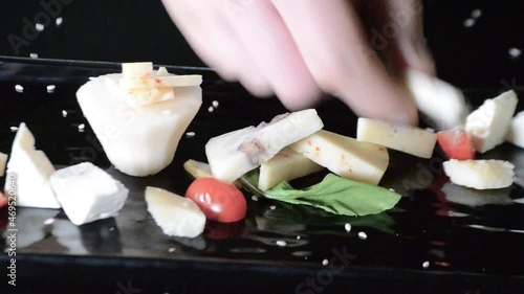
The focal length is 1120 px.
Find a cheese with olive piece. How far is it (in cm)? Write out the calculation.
Location: (345, 156)
Opposite edges: (291, 144), (387, 167)
Span in the image = sqrt((387 - 291)^2 + (167 - 144)^2) = 99 px
True span ≈ 4.1 cm
Distance = focal length * true span / span in the image = 1120 * 4.1 / 99 = 46.4 cm
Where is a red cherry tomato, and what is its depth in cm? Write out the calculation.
Location: (218, 200)
Opposite edges: (190, 185), (244, 213)
Span in the image = sqrt((244 - 190)^2 + (213 - 185)^2) = 61 px
True span ≈ 2.4 cm
Distance = focal length * true span / span in the image = 1120 * 2.4 / 61 = 44.1 cm
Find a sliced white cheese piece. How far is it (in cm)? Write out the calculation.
Location: (137, 125)
Opposite edges: (82, 110), (181, 135)
Span in the image = sqrt((181 - 82)^2 + (135 - 110)^2) = 102 px
True span ≈ 4.2 cm
Distance = focal length * true span / span in the image = 1120 * 4.2 / 102 = 46.1 cm
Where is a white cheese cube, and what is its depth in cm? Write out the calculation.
Location: (258, 143)
Opposite edges: (210, 164), (318, 116)
Span in the image = sqrt((318 - 210)^2 + (164 - 116)^2) = 118 px
True span ≈ 4.9 cm
Distance = focal length * true span / span in the image = 1120 * 4.9 / 118 = 46.5 cm
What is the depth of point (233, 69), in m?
0.56
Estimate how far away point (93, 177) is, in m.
0.43
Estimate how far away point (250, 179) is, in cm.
46.2
